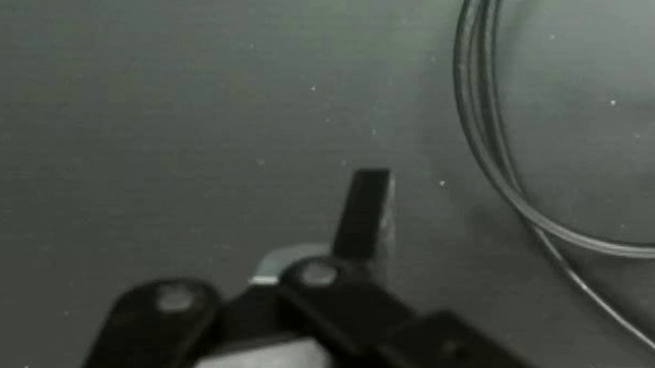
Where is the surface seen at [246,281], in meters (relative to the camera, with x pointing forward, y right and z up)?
(0.312, -0.029, -0.036)

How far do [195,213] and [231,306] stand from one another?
191 mm

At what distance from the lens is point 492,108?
0.27m

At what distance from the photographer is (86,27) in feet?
0.99

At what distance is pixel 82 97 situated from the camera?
1.016ft

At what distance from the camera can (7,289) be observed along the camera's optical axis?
338mm

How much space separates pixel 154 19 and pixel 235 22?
30 millimetres

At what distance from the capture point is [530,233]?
275 mm

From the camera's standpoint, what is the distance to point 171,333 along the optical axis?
10.6 cm

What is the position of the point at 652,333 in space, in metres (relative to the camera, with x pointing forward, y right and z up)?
(0.272, 0.114, -0.053)

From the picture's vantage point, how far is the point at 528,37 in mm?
260

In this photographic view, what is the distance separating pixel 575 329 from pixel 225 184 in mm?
137

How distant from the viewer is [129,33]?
299 mm

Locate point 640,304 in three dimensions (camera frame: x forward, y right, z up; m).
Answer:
(0.270, 0.109, -0.043)

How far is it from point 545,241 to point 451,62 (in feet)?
0.23

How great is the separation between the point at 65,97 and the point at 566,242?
18.8cm

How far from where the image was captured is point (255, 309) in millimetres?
119

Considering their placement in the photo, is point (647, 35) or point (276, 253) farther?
point (276, 253)

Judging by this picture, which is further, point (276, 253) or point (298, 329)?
point (276, 253)

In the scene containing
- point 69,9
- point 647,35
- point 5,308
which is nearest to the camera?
point 647,35

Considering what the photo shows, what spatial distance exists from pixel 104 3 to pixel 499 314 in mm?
180

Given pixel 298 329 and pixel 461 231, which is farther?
pixel 461 231

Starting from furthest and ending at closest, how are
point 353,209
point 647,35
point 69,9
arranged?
point 69,9 → point 647,35 → point 353,209
